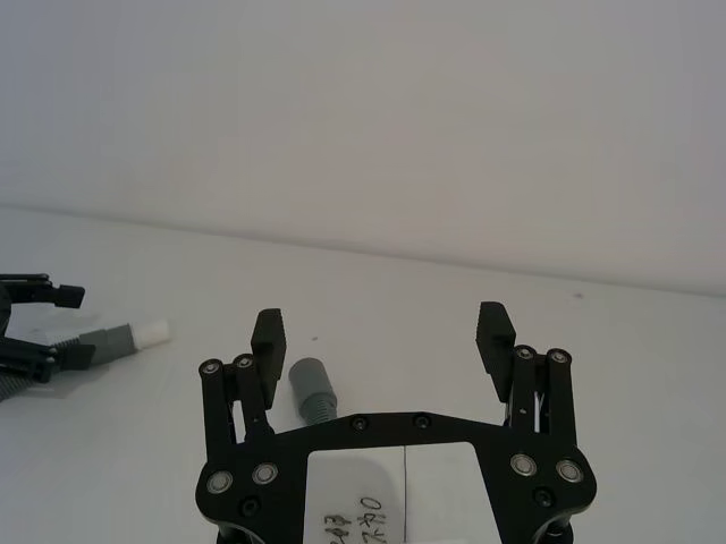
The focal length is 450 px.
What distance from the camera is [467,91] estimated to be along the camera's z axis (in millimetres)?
401

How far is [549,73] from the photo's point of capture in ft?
1.252

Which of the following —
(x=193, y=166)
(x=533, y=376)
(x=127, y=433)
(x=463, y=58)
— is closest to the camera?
(x=533, y=376)

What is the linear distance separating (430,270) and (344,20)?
0.843 ft

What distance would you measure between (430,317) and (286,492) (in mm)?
330

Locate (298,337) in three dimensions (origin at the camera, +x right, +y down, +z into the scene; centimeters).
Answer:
(-5.8, 5.8, 39.4)

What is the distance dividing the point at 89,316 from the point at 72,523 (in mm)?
198

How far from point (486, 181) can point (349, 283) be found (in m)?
0.171

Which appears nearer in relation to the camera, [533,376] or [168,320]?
[533,376]

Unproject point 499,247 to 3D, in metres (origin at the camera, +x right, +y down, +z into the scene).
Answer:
(0.145, -0.026, 0.482)

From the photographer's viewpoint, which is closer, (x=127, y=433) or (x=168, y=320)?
(x=127, y=433)

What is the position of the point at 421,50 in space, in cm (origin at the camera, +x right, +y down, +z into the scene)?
(4.9, -19.5, 39.0)

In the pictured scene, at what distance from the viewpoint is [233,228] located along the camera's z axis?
545 millimetres

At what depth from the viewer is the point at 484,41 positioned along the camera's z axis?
377 millimetres

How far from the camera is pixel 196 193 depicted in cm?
53.0

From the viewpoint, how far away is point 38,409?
0.319 metres

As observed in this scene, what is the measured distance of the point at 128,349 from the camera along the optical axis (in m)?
0.364

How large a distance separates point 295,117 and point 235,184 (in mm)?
115

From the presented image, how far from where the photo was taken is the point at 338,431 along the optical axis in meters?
0.118

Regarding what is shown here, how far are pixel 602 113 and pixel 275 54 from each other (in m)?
0.303

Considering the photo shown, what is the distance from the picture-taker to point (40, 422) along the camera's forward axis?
0.311 meters

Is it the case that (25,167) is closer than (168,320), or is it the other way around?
(168,320)

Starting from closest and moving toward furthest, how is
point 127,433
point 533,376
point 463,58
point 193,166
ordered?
point 533,376, point 127,433, point 463,58, point 193,166
